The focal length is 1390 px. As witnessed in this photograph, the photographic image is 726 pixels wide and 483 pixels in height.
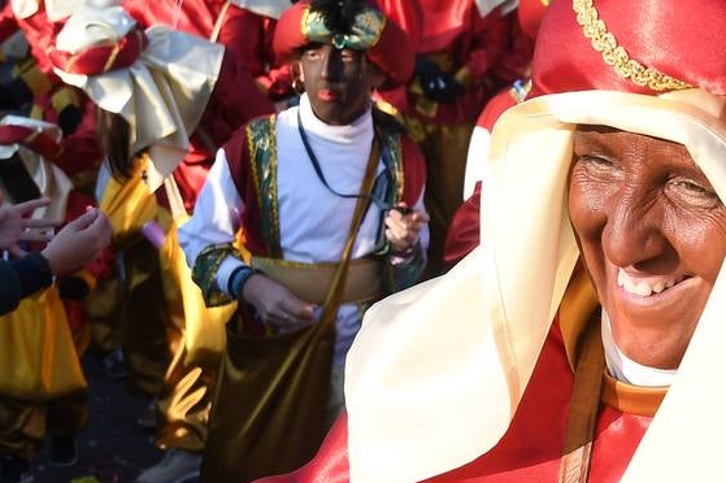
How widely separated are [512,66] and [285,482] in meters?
6.20

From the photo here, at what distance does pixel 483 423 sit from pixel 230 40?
6.08 metres

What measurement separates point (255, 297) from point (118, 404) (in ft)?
9.93

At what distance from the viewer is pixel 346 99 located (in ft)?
14.3

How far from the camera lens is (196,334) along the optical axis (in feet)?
17.5

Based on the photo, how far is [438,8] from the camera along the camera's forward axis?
796cm

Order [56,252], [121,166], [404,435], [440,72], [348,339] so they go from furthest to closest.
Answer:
1. [440,72]
2. [121,166]
3. [348,339]
4. [56,252]
5. [404,435]

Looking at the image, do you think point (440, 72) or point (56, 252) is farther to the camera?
point (440, 72)

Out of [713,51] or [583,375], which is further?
[583,375]

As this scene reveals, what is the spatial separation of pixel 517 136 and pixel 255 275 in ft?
8.09

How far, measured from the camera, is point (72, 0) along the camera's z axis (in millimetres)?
6642

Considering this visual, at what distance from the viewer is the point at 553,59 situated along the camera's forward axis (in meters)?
1.56

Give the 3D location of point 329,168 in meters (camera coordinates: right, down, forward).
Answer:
(-0.10, -0.23, 4.34)

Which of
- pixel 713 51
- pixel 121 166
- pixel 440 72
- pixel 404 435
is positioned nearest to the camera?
pixel 713 51

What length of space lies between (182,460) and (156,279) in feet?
2.94

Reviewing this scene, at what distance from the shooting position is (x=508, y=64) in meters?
7.93

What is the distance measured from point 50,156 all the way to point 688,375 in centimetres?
464

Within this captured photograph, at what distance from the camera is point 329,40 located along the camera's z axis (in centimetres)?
433

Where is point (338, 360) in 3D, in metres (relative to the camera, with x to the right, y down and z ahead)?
(-0.07, 0.36, 4.27)

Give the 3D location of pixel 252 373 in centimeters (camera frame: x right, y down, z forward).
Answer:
(-32, 39, 411)

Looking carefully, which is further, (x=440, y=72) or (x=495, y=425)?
(x=440, y=72)

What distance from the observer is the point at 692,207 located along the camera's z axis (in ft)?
5.06

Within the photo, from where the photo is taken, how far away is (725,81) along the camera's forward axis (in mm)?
1407
